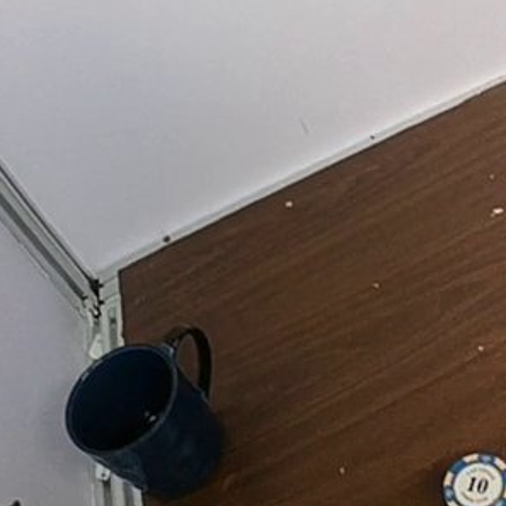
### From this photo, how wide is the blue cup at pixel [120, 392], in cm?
Close to 10.0 cm.

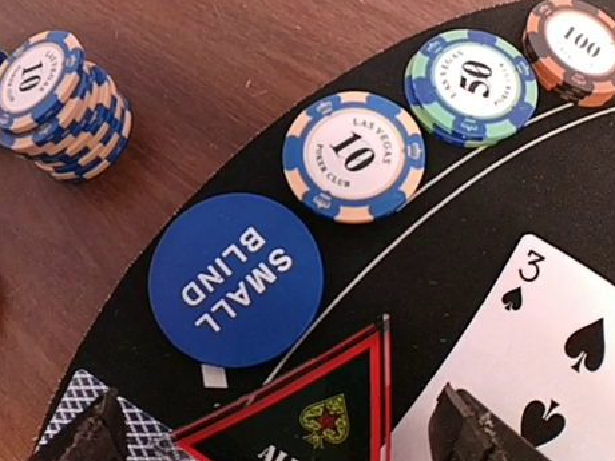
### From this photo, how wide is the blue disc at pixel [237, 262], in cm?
Close to 4.8 cm.

